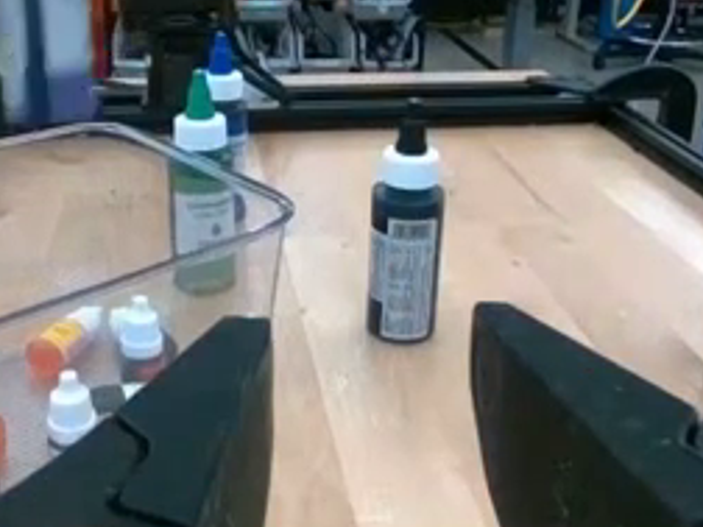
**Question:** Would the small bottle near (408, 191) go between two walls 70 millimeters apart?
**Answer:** yes

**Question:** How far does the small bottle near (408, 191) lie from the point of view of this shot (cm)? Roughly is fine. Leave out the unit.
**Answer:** 41

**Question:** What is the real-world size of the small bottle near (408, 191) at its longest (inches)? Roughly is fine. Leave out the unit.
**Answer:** 5

